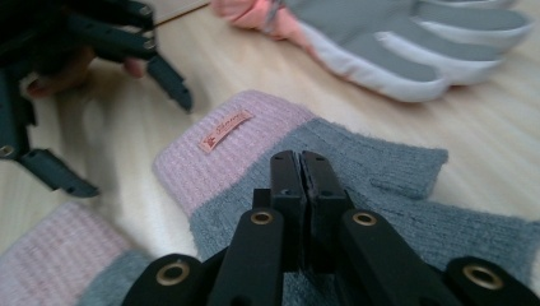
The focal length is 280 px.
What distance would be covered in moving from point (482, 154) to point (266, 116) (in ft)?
0.402

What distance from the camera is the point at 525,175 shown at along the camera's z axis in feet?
0.472

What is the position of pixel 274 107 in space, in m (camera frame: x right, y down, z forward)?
(0.003, -0.027, 0.167)

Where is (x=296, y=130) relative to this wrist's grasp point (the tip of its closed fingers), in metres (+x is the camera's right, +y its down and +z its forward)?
(0.006, -0.019, 0.041)

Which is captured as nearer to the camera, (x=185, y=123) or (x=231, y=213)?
(x=231, y=213)

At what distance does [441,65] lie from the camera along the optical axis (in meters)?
0.161

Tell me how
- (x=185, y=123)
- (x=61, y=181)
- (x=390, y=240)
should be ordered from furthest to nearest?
(x=185, y=123), (x=61, y=181), (x=390, y=240)

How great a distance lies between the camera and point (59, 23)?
0.516 feet

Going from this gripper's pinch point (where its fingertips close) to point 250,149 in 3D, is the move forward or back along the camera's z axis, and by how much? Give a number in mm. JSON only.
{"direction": "forward", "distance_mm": 32}

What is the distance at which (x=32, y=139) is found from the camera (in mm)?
217

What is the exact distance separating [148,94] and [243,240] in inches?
7.73

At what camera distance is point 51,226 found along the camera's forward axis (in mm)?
146

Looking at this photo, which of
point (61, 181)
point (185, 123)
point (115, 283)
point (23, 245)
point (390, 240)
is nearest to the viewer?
point (390, 240)

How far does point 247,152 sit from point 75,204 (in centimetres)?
10.4

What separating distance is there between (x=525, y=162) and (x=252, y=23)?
0.201 metres

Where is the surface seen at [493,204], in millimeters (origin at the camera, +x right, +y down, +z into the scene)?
(113, 26, 139)

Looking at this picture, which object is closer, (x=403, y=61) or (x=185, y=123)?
(x=403, y=61)

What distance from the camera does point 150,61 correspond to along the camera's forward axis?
17.9 centimetres

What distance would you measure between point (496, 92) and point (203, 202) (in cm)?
18.9

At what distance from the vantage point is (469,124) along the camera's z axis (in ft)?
0.538

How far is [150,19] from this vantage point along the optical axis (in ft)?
0.587

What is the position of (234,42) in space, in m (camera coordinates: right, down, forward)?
(-0.030, -0.095, 0.239)

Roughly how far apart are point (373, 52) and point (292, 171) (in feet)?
0.393

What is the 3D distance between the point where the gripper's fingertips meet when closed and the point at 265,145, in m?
0.035

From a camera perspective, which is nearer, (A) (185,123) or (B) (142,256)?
(B) (142,256)

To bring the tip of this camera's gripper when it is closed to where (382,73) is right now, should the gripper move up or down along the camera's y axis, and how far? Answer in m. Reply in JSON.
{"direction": "up", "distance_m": 0.053}

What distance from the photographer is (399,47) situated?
6.73 inches
